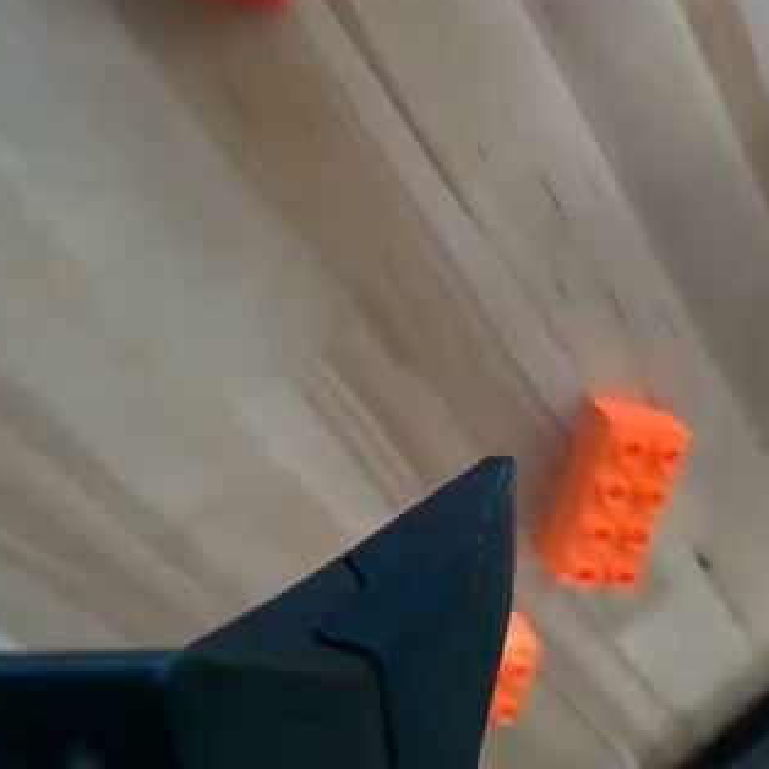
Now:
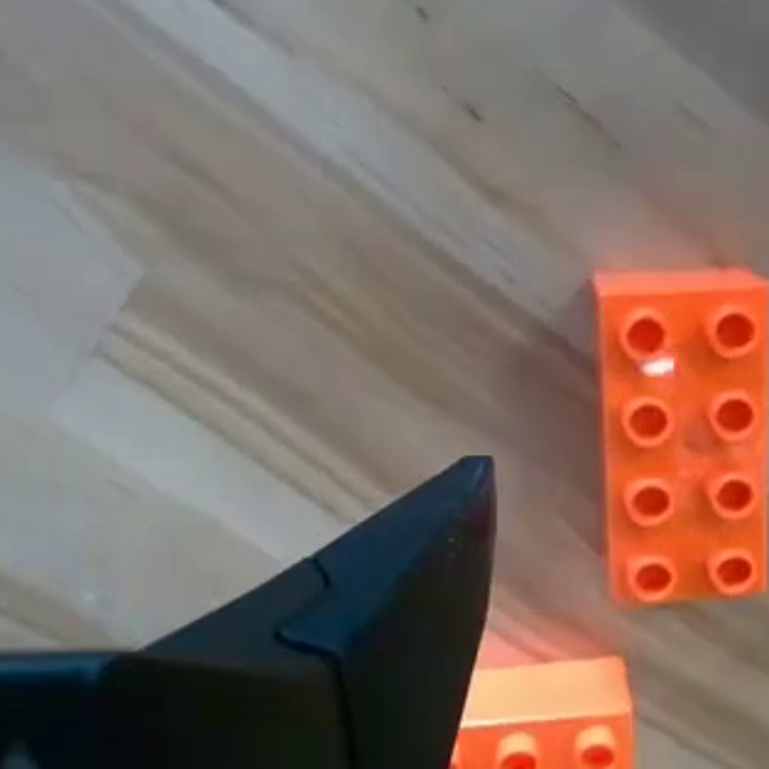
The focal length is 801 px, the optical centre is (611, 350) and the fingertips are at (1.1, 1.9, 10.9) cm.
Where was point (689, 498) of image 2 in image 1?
[619, 536]
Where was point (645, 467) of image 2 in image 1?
[604, 515]
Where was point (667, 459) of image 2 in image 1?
[615, 513]
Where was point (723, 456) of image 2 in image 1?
[643, 518]
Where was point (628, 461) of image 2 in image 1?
[597, 510]
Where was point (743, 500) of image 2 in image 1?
[643, 543]
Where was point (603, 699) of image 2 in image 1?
[524, 639]
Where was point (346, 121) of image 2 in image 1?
[493, 277]
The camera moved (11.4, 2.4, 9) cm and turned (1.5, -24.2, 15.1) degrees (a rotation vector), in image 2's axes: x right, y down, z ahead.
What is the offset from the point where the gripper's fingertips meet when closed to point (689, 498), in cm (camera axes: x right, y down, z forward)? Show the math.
Same point in image 1: (619, 536)
Lens distortion: small
Corrected for the turn = (619, 536) rotated by (-1.5, 24.2, -15.1) degrees = (1038, 523)
Shift in x = 1038 - 689 = 349 px
Pixels from centre = 1038 - 611 = 427 px
Depth = (focal length * move right - pixels from centre * move ahead) / shift = (801 * 11.4 - 427 * 9) / 349 = (9131.4 - 3843) / 349 = 5288.4 / 349 = 15.2 cm
Right of the camera = (x - centre x) * depth / focal length = (689 - 611) * 15.2 / 801 = 1.5 cm
Down from the camera = (y - centre y) * depth / focal length = (498 - 350) * 15.2 / 801 = 2.8 cm
From the fingertips = (right, down, depth) - fingertips = (1.5, 2.8, 15.2) - (1.1, 1.9, 10.9) = (0.4, 0.9, 4.3) cm
Is that point where the fingertips would close? no
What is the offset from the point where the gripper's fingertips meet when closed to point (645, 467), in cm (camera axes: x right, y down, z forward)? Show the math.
Same point in image 1: (604, 515)
Lens distortion: small
Corrected for the turn = (604, 515) rotated by (-1.5, 24.2, -15.1) degrees = (1013, 503)
Shift in x = 1013 - 645 = 368 px
Pixels from centre = 1013 - 611 = 402 px
Depth = (focal length * move right - pixels from centre * move ahead) / shift = (801 * 11.4 - 402 * 9) / 368 = (9131.4 - 3618) / 368 = 5513.4 / 368 = 15.0 cm
Right of the camera = (x - centre x) * depth / focal length = (645 - 611) * 15.0 / 801 = 0.6 cm
Down from the camera = (y - centre y) * depth / focal length = (467 - 350) * 15.0 / 801 = 2.2 cm
From the fingertips = (right, down, depth) - fingertips = (0.6, 2.2, 15.0) - (1.1, 1.9, 10.9) = (-0.5, 0.3, 4.1) cm
Is that point where the fingertips would close? no
